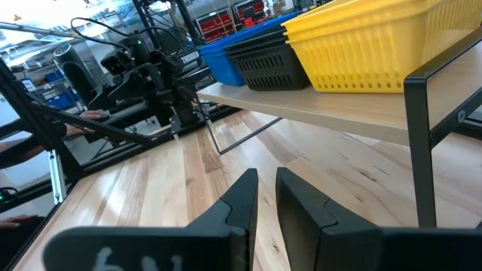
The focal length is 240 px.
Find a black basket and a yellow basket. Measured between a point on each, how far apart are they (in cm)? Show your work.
Black basket: at (263, 57), depth: about 27.7 cm
Yellow basket: at (362, 41), depth: about 17.9 cm
Gap across the image: about 6.8 cm
Depth gap = 27.7 - 17.9 = 9.8 cm
Total distance = sqrt(gap across the image^2 + depth gap^2) = sqrt(6.8^2 + 9.8^2) = 11.9 cm
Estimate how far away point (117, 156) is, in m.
0.73
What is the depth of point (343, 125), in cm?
18.7
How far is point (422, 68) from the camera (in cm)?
13.3
